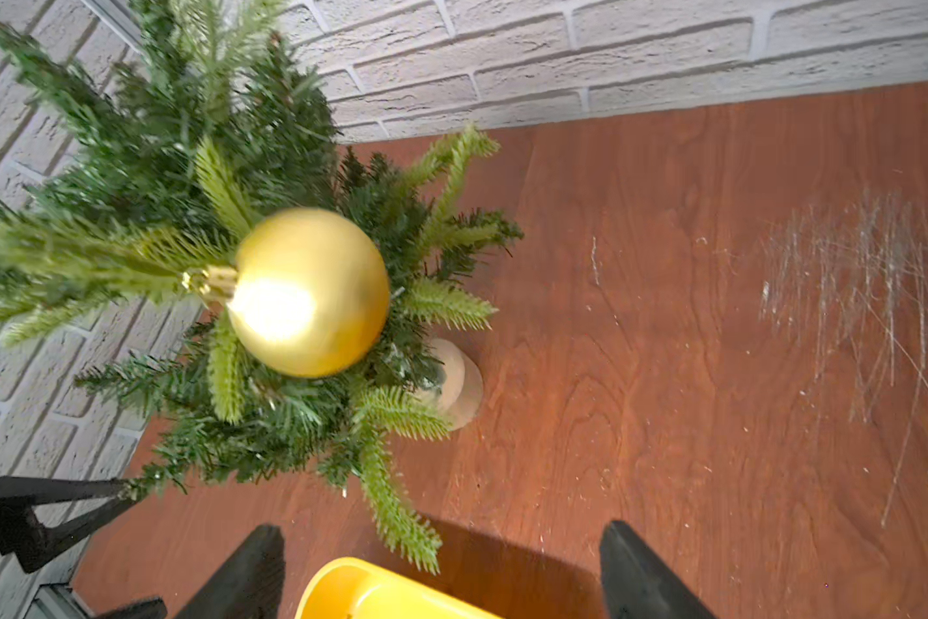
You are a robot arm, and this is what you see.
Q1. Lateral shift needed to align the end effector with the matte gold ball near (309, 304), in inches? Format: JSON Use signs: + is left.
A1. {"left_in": 1.8}

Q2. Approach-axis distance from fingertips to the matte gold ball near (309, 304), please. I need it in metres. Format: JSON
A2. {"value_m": 0.066}

